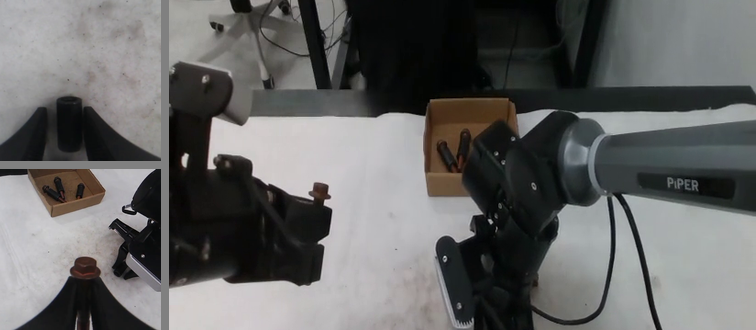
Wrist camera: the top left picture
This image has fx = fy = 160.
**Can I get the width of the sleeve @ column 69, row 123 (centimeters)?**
1.8 centimeters

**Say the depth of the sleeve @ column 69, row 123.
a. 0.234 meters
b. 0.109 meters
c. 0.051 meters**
b

